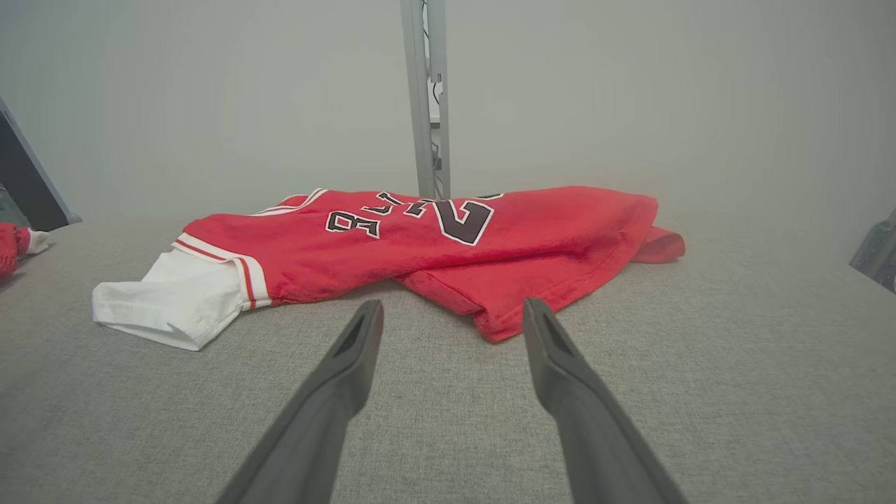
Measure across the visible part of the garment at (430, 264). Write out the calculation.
True size: about 46.0 cm
Edge pixels: (149, 272), (674, 258)
Size in pixels = sqrt((674 - 149)^2 + (272 - 258)^2) = 525 px
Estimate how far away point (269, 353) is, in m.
0.23
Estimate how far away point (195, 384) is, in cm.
21.2
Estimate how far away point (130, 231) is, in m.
0.43
